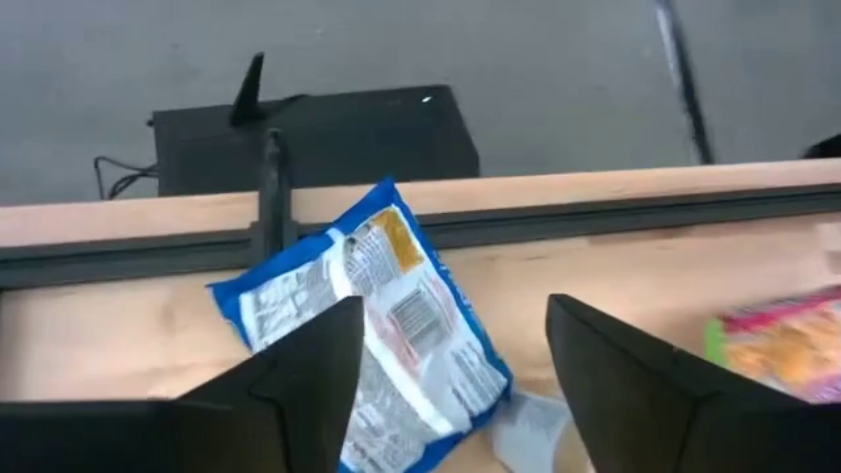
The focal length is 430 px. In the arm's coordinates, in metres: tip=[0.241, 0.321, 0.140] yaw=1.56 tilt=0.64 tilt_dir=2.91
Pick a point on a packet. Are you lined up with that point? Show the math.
Packet: pixel (434, 372)
Where the gripper would land if it went straight down: (405, 338)
Offset right in the picture ≈ 0.018 m
Offset up in the picture ≈ -0.018 m
Picture right, in the arm's axes = (cos(yaw), sin(yaw)) = (cos(1.56), sin(1.56)) = (0.011, 1.000)
Picture up, in the arm's axes = (-sin(yaw), cos(yaw)) = (-1.000, 0.011)
Move = offset right * picture right + offset up * picture up = 0.018 * (0.011, 1.000) + (-0.018) * (-1.000, 0.011) = (0.018, 0.018) m
Target = tip + move = (0.241, 0.321) + (0.018, 0.018) = (0.259, 0.339) m
Length of the move = sqrt(0.018^2 + 0.018^2) = 0.025 m
Lined up (within 0.02 m)? 0.025 >= 0.02, so no
